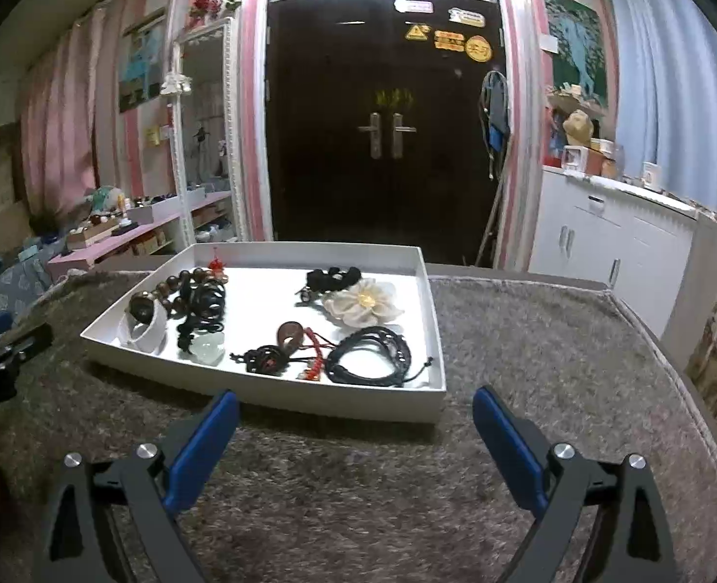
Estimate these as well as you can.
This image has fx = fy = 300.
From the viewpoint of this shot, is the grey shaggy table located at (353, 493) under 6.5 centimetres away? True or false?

False

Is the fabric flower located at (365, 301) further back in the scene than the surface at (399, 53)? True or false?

False

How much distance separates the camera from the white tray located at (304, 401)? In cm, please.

18.3 centimetres

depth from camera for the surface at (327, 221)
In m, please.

1.855 metres

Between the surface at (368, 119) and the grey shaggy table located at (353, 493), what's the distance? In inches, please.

70.3 inches

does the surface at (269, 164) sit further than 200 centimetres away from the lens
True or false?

False

